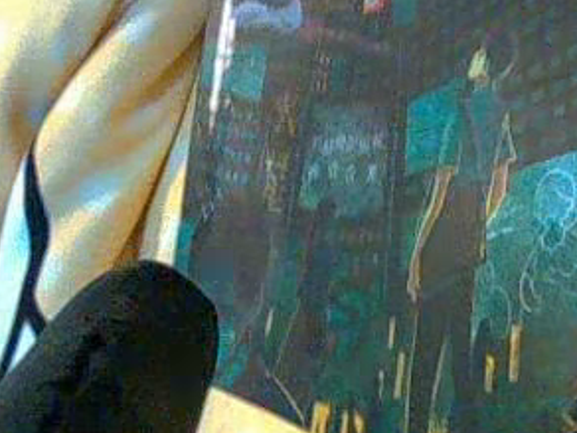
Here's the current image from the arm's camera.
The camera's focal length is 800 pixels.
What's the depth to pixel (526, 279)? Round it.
about 4 inches
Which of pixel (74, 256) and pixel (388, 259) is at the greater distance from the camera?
pixel (74, 256)
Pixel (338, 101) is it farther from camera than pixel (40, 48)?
no
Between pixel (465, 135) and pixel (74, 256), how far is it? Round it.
about 5 inches
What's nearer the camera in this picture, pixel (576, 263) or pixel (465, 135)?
pixel (576, 263)
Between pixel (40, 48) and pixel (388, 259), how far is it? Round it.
about 5 inches
